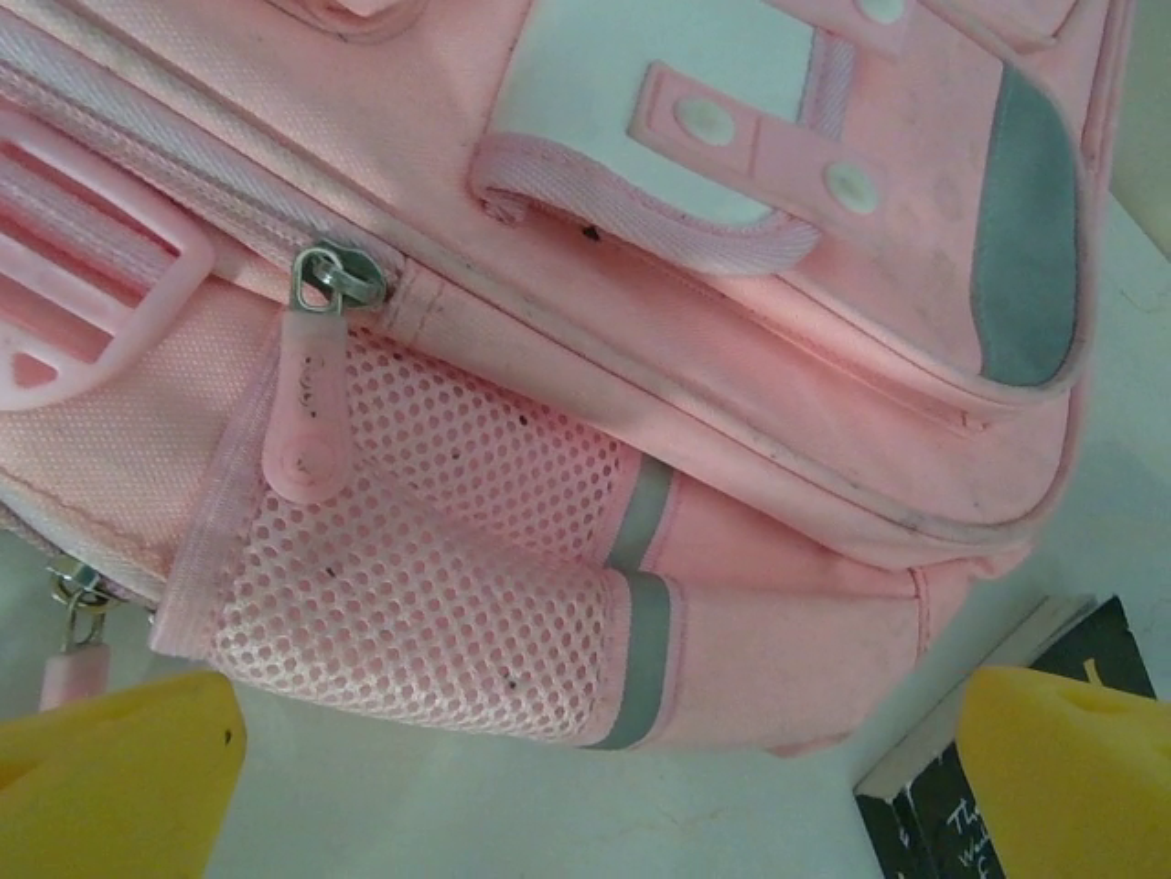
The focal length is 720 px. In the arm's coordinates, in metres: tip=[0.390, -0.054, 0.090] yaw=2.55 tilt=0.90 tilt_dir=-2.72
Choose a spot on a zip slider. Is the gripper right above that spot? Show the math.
Zip slider: pixel (306, 462)
Where the gripper would land: (479, 692)
Gap right in the image ~ -0.033 m
Gap up in the image ~ 0.036 m
Image right, in the arm's axes = (cos(yaw), sin(yaw)) = (cos(2.55), sin(2.55)) = (-0.830, 0.558)
Image up, in the arm's axes = (-sin(yaw), cos(yaw)) = (-0.558, -0.830)
Move = gap right * image right + gap up * image up = -0.033 * (-0.830, 0.558) + 0.036 * (-0.558, -0.830) = (0.007, -0.048) m
Target = tip + move = (0.390, -0.054) + (0.007, -0.048) = (0.397, -0.102) m
Distance to move = sqrt(0.007**2 + (-0.048)**2) = 0.049 m
Lined up (within 0.02 m)? 0.049 >= 0.02, so no
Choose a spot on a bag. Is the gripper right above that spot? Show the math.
Bag: pixel (644, 403)
Where the gripper would land: (479, 692)
Gap right in the image ~ 0.027 m
Gap up in the image ~ 0.053 m
Image right, in the arm's axes = (cos(yaw), sin(yaw)) = (cos(2.55), sin(2.55)) = (-0.830, 0.558)
Image up, in the arm's axes = (-sin(yaw), cos(yaw)) = (-0.558, -0.830)
Move = gap right * image right + gap up * image up = 0.027 * (-0.830, 0.558) + 0.053 * (-0.558, -0.830) = (-0.052, -0.029) m
Target = tip + move = (0.390, -0.054) + (-0.052, -0.029) = (0.338, -0.083) m
Distance to move = sqrt((-0.052)**2 + (-0.029)**2) = 0.060 m
Lined up (within 0.02 m)? 0.060 >= 0.02, so no
